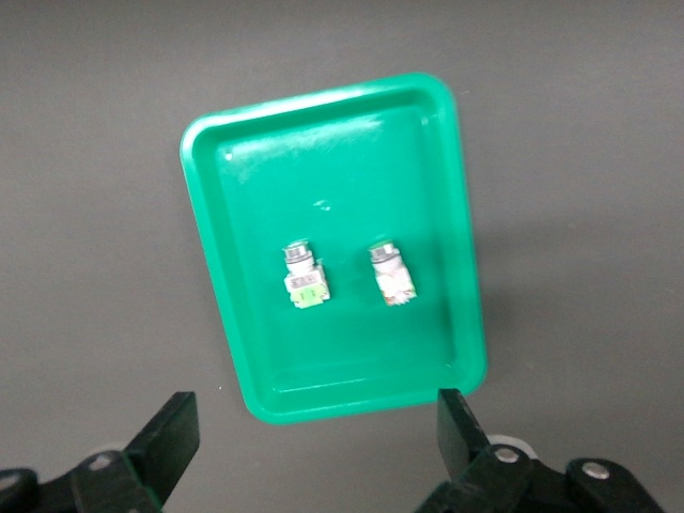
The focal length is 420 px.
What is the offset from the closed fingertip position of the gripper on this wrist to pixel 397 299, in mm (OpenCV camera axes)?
(62, -24, 250)

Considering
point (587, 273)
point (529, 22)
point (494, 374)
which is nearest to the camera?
point (529, 22)

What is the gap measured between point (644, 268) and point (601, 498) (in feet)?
1.44

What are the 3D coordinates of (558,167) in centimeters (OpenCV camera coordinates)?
(21.5, -9.5, 41.6)

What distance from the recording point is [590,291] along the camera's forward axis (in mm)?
443

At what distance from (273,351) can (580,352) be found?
34.5cm

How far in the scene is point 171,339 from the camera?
47.1cm

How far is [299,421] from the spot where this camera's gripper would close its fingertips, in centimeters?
31.9

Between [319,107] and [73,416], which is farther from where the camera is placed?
[73,416]

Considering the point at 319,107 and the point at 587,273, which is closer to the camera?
the point at 319,107

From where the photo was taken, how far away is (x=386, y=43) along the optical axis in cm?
39.6

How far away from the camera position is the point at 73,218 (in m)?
0.44

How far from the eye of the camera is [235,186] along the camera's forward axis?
1.406ft

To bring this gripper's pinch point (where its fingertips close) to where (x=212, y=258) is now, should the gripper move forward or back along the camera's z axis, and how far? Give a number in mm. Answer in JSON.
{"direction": "forward", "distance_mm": 253}

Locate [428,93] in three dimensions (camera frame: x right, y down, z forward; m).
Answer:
(0.076, -0.155, 0.381)

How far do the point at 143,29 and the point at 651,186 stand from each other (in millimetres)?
530

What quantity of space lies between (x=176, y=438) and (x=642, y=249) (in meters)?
0.48

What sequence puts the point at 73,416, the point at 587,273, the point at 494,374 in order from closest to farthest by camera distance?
the point at 587,273, the point at 494,374, the point at 73,416

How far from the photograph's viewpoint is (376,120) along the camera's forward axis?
1.349 ft

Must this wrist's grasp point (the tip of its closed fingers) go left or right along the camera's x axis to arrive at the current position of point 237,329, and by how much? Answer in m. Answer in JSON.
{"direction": "left", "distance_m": 0.103}

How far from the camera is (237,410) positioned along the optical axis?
0.49 m

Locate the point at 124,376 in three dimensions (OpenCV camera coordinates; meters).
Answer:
(-0.260, 0.136, 0.483)

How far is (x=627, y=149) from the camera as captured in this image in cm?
41.0

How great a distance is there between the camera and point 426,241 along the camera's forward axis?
436mm

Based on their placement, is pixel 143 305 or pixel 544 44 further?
pixel 143 305

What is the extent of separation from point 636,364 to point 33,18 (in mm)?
724

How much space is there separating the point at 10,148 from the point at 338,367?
16.50 inches
